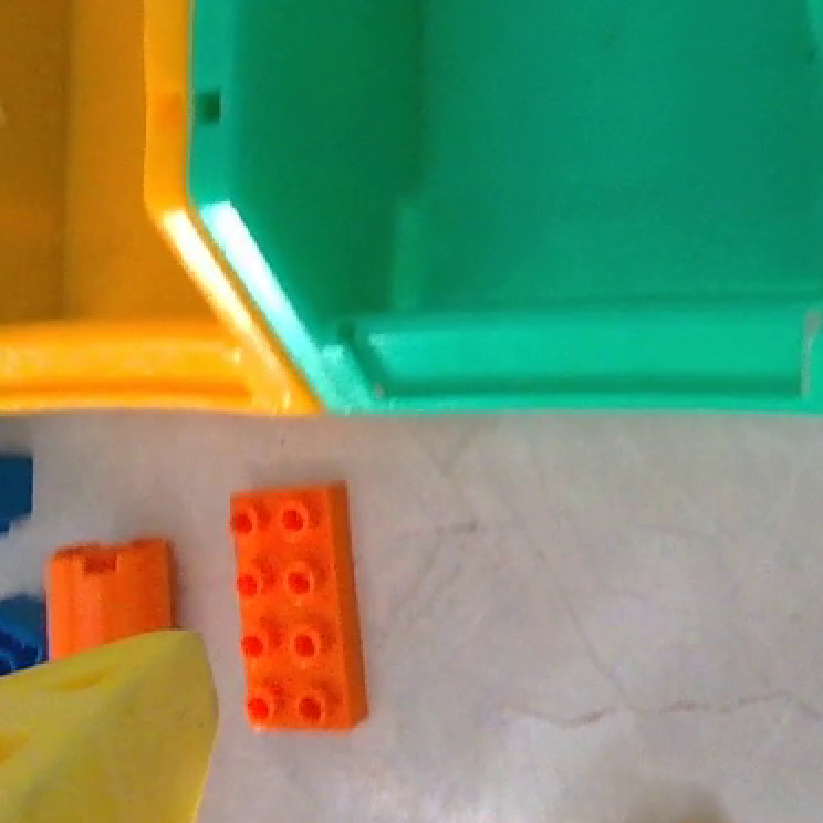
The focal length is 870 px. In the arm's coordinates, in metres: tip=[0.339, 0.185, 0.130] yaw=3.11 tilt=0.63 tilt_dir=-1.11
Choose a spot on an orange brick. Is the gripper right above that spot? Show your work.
Orange brick: pixel (295, 602)
Where the gripper would land: (695, 535)
Offset right in the picture: about -0.103 m
Offset up in the picture: about -0.020 m
Picture right, in the arm's axes = (cos(yaw), sin(yaw)) = (cos(3.11), sin(3.11)) = (-1.000, 0.032)
Picture up, in the arm's axes = (-sin(yaw), cos(yaw)) = (-0.032, -1.000)
Move = offset right * picture right + offset up * picture up = -0.103 * (-1.000, 0.032) + (-0.020) * (-0.032, -1.000) = (0.104, 0.017) m
Target = tip + move = (0.339, 0.185) + (0.104, 0.017) = (0.443, 0.202) m
Distance to move = sqrt(0.104^2 + 0.017^2) = 0.105 m
Lined up (within 0.02 m)? 0.105 >= 0.02, so no
